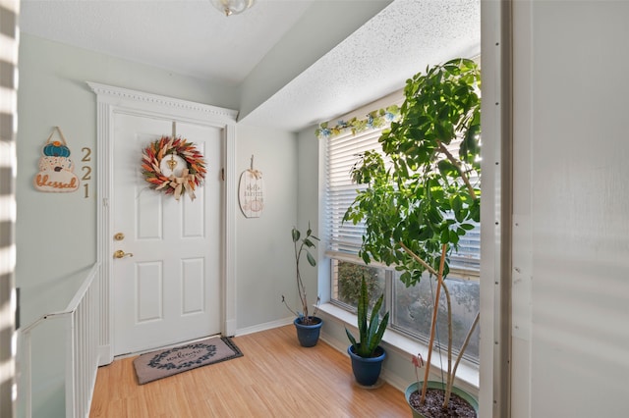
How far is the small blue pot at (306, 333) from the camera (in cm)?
263.1
